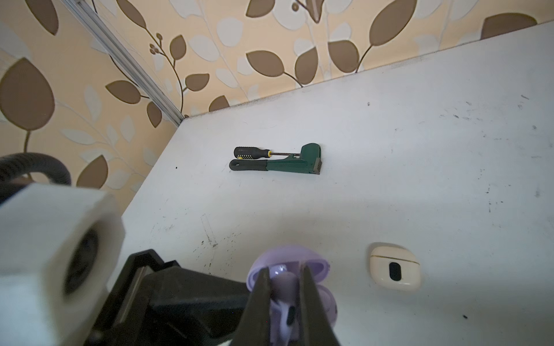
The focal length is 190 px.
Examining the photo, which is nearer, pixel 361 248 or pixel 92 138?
pixel 361 248

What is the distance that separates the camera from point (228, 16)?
0.500 m

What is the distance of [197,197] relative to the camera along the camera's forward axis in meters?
0.464

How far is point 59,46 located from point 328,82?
70.5cm

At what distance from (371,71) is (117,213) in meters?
0.595

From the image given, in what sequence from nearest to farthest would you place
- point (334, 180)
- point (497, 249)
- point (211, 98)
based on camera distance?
point (497, 249) < point (334, 180) < point (211, 98)

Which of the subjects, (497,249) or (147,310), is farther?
(497,249)

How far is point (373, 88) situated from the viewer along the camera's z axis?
18.55 inches

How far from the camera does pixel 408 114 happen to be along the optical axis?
387 mm

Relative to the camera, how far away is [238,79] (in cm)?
62.4

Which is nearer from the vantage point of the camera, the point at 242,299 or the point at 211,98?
the point at 242,299

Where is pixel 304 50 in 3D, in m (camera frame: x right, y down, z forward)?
(0.064, -0.302, 0.528)

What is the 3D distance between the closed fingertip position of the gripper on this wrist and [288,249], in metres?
0.021

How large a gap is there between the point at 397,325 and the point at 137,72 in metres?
0.877

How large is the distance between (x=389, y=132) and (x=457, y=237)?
19.8 centimetres

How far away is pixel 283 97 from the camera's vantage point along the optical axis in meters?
0.591

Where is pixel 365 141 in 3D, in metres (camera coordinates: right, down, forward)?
(0.167, -0.052, 0.384)

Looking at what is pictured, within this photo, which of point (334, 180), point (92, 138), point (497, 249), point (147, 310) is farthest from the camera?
point (92, 138)

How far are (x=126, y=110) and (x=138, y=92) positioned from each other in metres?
0.083

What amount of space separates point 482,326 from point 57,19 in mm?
972

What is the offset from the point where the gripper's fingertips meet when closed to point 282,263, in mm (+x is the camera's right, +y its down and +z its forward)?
(0, -1, 15)

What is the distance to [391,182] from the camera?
0.316 metres

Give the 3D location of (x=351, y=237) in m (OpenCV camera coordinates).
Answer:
(0.104, 0.095, 0.289)

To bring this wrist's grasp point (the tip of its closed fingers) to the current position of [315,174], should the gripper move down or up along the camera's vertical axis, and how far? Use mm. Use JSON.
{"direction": "up", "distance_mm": 42}

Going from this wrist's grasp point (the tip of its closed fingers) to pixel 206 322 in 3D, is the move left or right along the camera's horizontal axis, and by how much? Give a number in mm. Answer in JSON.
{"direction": "left", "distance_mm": 47}

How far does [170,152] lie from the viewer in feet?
2.095

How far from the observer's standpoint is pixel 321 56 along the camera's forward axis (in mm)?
532
